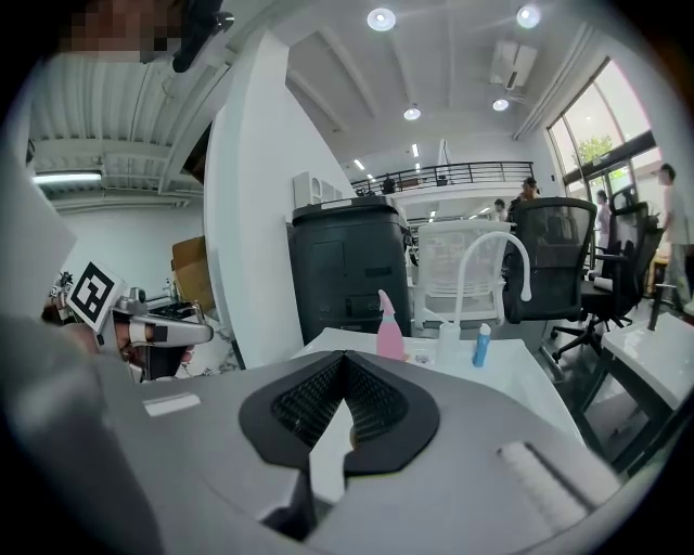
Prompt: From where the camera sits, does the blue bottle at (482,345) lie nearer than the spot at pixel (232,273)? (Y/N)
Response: Y

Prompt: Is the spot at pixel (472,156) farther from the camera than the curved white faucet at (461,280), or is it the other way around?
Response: the spot at pixel (472,156)

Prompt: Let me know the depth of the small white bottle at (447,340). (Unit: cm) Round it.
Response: 38 cm

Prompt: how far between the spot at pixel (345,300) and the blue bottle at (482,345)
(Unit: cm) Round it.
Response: 55 cm

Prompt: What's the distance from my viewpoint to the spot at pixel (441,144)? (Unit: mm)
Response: 4193 mm

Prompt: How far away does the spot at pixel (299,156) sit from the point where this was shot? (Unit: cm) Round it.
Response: 200 cm

